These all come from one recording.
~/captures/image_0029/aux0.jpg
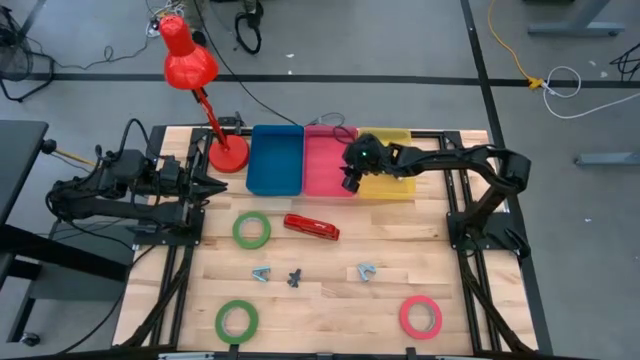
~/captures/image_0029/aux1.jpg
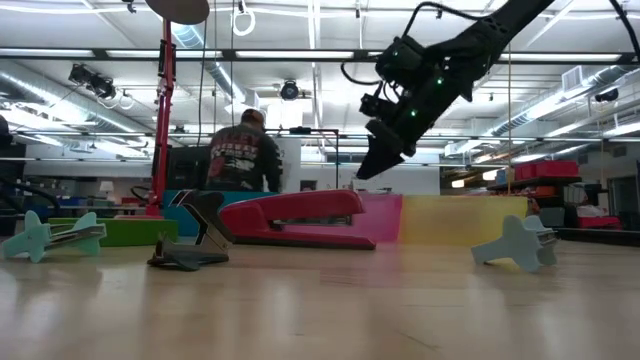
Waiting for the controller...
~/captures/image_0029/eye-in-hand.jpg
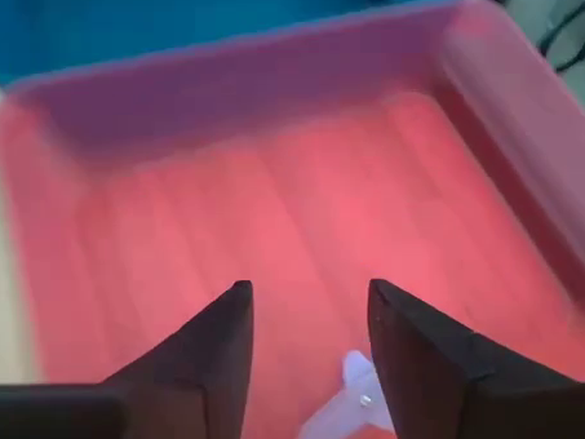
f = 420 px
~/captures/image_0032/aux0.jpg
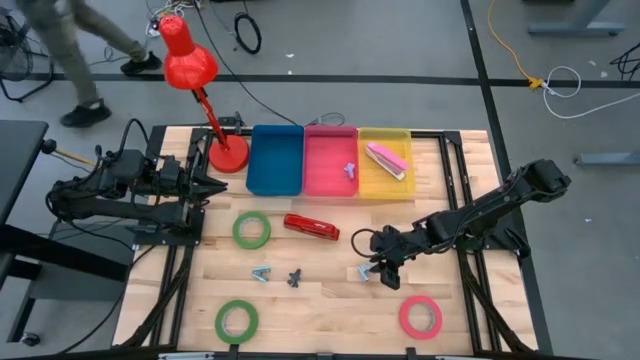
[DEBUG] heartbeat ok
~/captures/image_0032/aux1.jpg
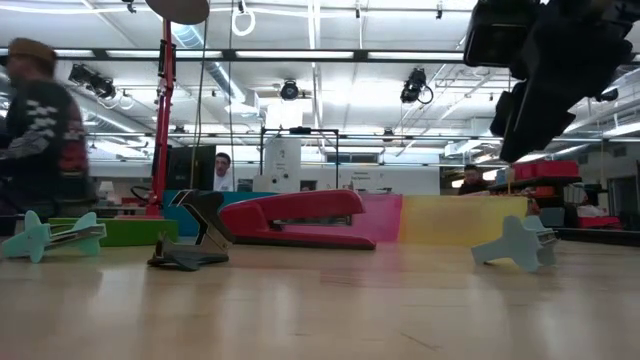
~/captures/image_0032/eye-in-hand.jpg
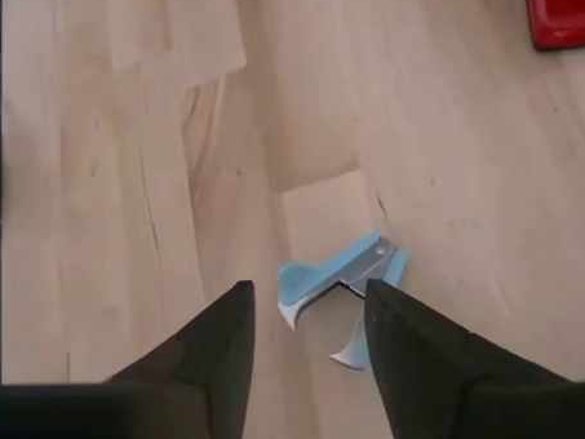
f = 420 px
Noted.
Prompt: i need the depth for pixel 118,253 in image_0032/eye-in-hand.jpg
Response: around 23.7 cm

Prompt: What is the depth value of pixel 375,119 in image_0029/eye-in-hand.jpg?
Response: around 26.8 cm

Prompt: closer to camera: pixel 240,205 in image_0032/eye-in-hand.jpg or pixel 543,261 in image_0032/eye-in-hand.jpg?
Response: pixel 543,261 in image_0032/eye-in-hand.jpg

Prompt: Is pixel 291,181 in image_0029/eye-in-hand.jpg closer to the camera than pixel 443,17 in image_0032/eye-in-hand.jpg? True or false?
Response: false

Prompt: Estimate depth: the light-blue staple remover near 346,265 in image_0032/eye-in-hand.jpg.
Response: around 17.6 cm

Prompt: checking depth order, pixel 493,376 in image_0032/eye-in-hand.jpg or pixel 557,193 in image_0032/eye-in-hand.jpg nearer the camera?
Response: pixel 493,376 in image_0032/eye-in-hand.jpg

